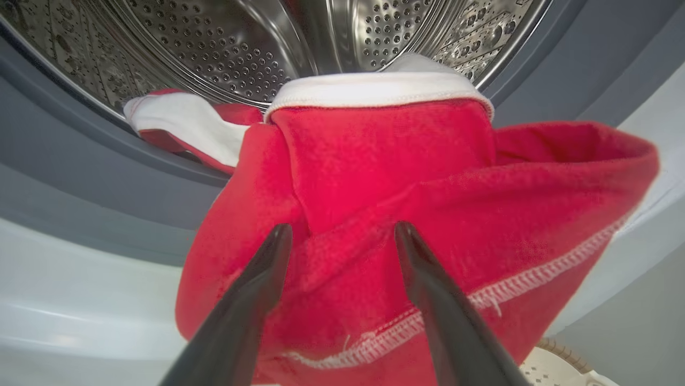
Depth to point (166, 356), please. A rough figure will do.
18 centimetres
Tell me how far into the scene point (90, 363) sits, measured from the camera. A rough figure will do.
15 centimetres
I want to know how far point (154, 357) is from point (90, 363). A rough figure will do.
4 centimetres
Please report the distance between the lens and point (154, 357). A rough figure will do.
17 centimetres
